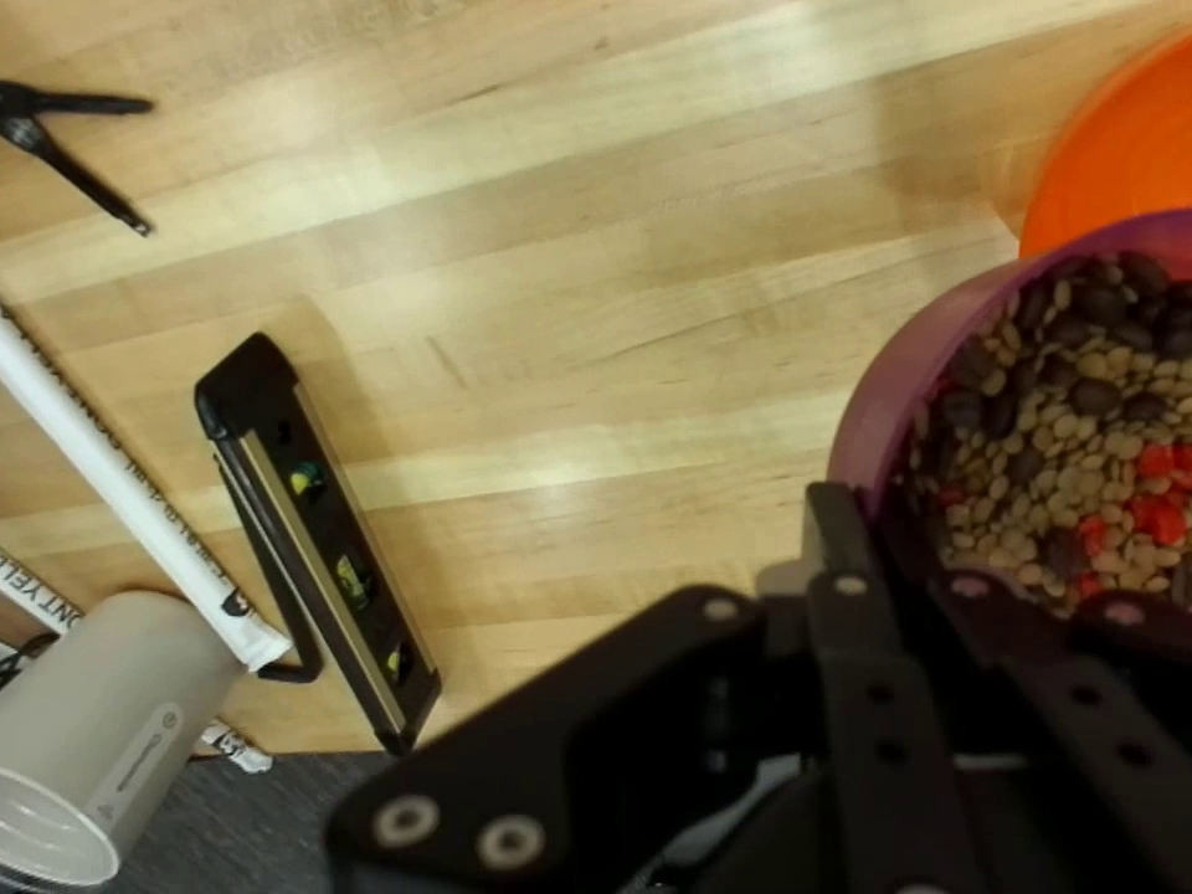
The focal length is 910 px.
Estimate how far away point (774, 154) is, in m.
0.293
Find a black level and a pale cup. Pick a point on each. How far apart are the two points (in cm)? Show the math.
Black level: pixel (329, 545), depth ≈ 40.7 cm
Pale cup: pixel (111, 709), depth ≈ 43.8 cm
Difference across the image ≈ 14.3 cm
Depth difference = 43.8 - 40.7 = 3.1 cm
Straight-line distance = √(difference across the image² + depth difference²) = √(14.3² + 3.1²) = 14.6 cm
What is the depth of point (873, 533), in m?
0.149
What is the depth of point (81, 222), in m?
0.363
